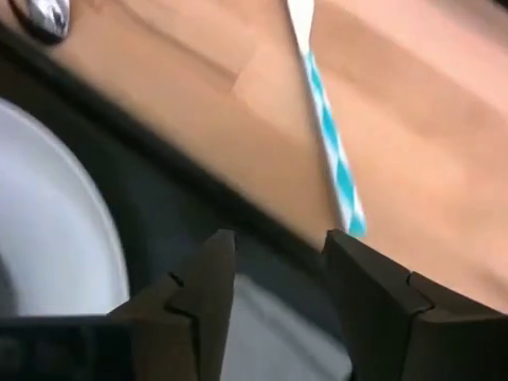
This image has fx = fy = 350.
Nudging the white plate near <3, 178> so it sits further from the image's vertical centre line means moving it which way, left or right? Left.
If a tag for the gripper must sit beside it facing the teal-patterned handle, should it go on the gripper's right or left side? Right.
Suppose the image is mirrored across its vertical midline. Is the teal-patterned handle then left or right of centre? Left.
